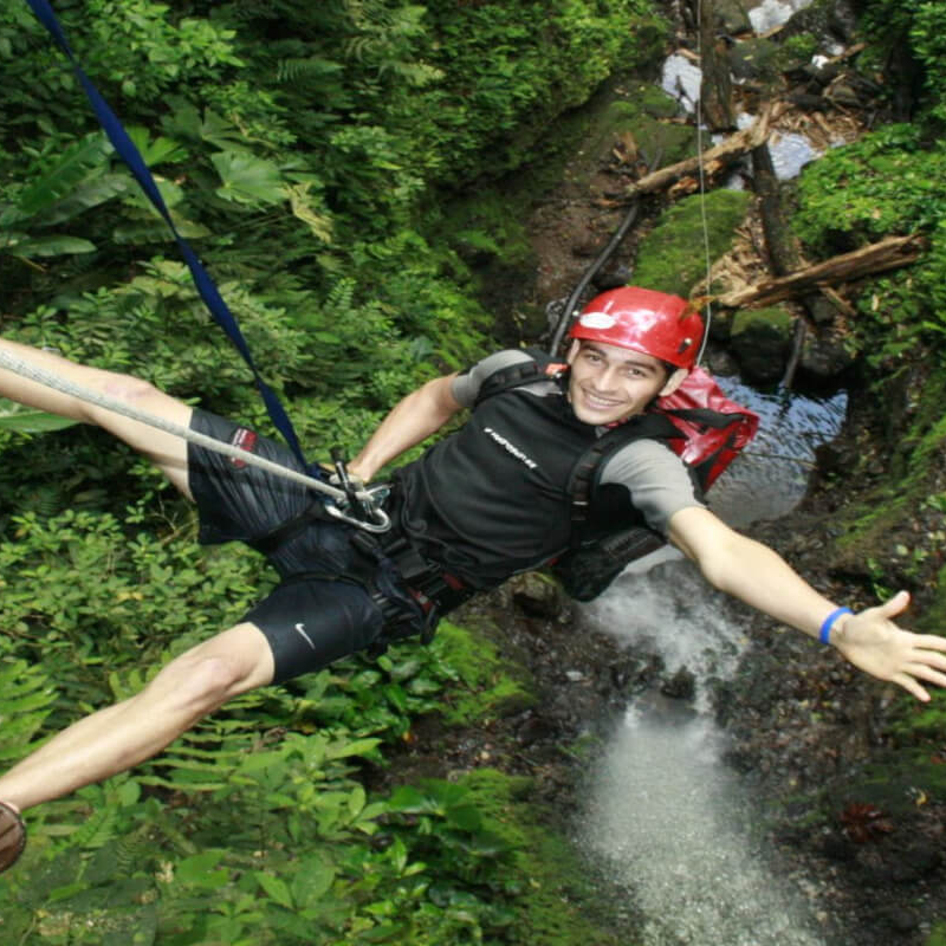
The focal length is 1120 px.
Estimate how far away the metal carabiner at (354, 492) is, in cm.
368.4
